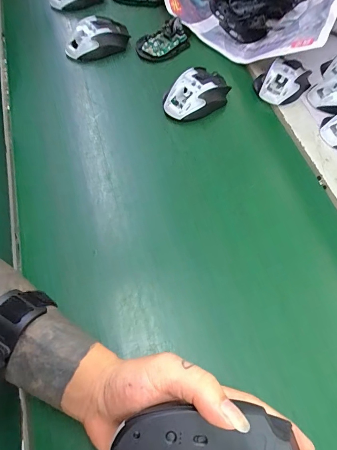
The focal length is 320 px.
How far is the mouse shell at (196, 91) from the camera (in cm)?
49.2
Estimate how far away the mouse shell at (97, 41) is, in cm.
54.9
